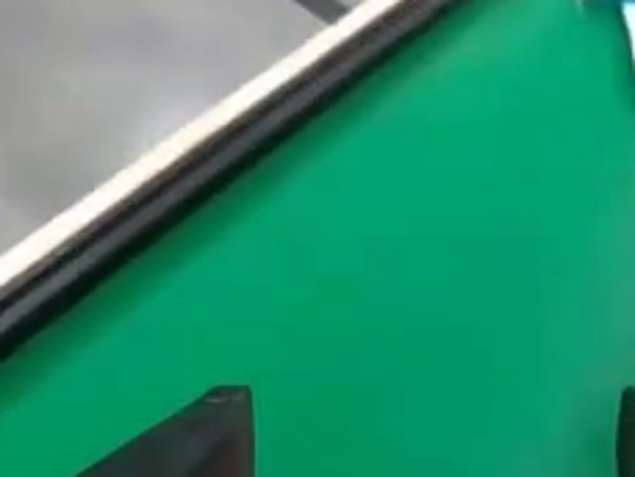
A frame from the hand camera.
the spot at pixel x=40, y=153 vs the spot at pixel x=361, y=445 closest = spot at pixel x=361, y=445
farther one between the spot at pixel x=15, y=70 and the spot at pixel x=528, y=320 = spot at pixel x=15, y=70
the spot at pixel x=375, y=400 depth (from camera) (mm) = 397
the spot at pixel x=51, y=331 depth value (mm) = 407
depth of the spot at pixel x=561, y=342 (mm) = 423
